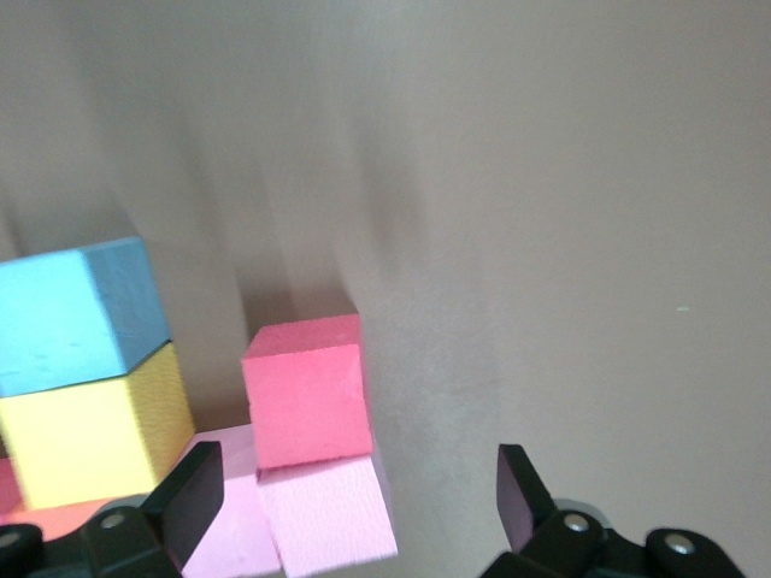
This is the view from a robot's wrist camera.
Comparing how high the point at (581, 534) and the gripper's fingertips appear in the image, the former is lower.
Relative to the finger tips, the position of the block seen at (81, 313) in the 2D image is higher.
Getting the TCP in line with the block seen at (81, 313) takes 136 millimetres left and 48 millimetres up.
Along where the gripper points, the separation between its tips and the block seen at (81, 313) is 60 millimetres.
